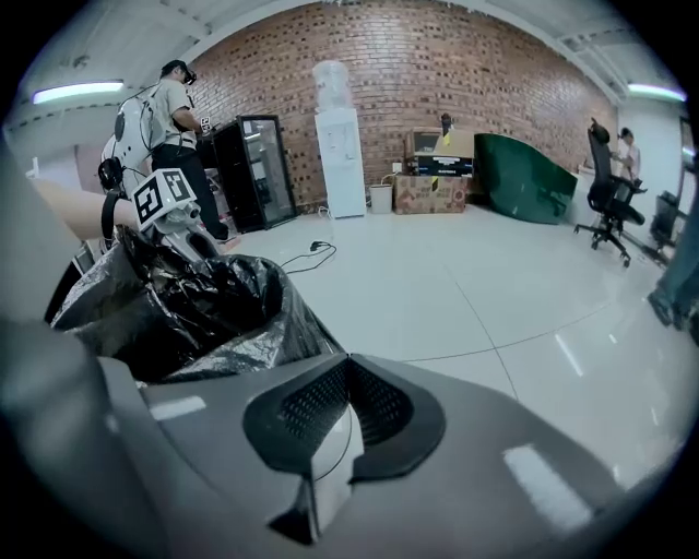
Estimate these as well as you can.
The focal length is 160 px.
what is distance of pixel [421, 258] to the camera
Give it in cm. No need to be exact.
70 cm.
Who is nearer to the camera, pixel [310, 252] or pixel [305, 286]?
Pixel [305, 286].
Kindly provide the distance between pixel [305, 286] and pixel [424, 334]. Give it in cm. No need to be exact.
45 cm.
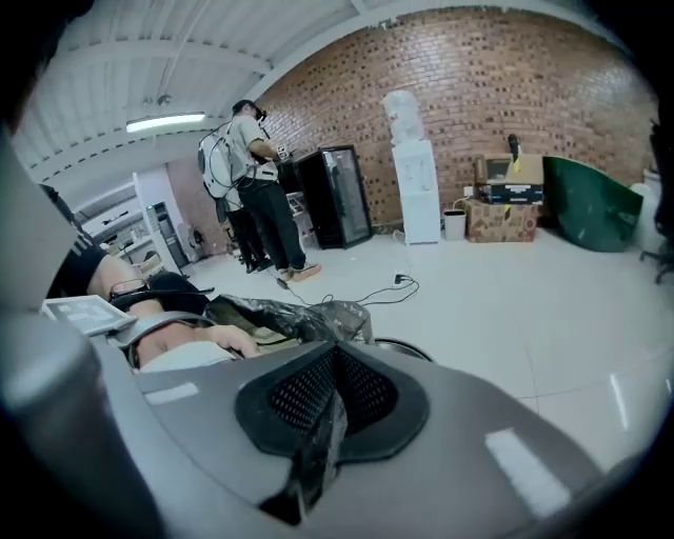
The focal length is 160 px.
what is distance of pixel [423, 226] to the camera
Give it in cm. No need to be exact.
124 cm.
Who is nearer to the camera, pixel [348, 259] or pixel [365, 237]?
Pixel [348, 259].
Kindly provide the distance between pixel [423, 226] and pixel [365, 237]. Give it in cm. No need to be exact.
70 cm.
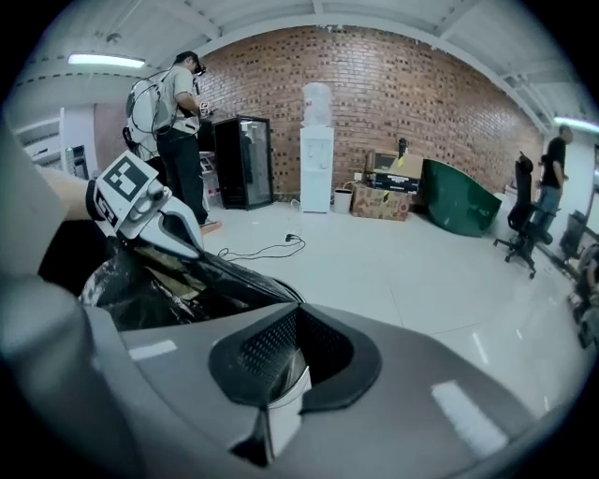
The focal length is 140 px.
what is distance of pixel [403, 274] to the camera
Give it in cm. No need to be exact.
68 cm.
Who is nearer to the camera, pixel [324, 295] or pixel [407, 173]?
Pixel [324, 295].
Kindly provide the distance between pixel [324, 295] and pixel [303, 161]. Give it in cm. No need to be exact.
118 cm.
